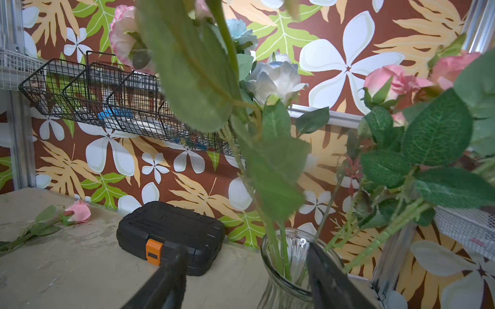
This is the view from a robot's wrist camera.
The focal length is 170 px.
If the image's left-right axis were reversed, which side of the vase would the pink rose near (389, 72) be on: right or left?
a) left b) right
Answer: a)
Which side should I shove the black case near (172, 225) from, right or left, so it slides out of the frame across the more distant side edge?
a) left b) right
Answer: a)
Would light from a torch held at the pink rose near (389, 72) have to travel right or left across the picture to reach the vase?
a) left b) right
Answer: a)
